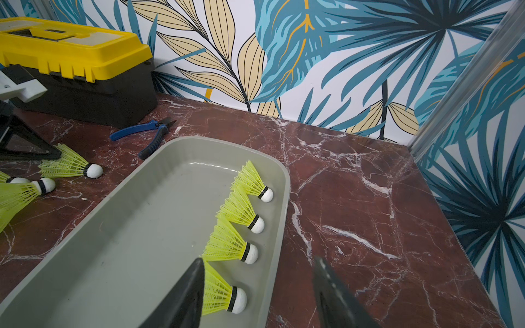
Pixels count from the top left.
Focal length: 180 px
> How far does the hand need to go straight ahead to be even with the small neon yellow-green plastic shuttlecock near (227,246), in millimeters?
121 mm.
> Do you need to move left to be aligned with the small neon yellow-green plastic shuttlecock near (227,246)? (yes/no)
Yes.
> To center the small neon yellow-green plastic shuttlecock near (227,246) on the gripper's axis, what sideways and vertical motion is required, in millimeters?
46 mm left, 130 mm down.
